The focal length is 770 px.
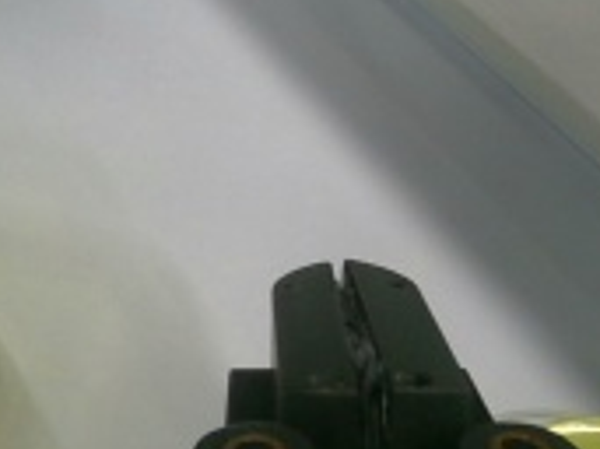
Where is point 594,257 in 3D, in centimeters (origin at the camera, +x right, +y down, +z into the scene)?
(6.6, 0.8, 17.4)

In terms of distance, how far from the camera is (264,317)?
0.172 meters

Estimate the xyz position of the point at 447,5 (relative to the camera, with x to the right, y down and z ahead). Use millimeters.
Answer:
(37, -56, 201)

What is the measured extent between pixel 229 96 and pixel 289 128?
1.9 centimetres

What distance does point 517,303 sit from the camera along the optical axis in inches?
6.70

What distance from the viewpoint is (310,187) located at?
0.189m

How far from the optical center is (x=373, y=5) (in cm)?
21.8

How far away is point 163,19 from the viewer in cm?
22.1

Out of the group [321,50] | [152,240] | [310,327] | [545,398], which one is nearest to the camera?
[310,327]

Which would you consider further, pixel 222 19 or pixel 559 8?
pixel 222 19

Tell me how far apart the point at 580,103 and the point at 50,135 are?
0.433 ft

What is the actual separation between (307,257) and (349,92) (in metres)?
0.050

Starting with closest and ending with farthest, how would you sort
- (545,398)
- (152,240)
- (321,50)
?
(545,398)
(152,240)
(321,50)

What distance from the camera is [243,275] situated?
178 mm

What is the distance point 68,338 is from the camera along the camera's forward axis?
172mm

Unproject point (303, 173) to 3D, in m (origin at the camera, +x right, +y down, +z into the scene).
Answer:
(0.001, -0.012, 0.191)

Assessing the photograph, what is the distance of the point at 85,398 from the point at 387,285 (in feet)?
0.289

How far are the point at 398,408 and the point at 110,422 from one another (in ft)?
0.333

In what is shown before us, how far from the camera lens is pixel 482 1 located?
0.642 feet

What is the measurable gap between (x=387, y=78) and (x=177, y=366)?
0.093 meters

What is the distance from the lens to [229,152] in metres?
0.196

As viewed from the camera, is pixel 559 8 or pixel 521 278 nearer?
pixel 521 278

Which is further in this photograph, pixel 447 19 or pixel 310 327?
pixel 447 19
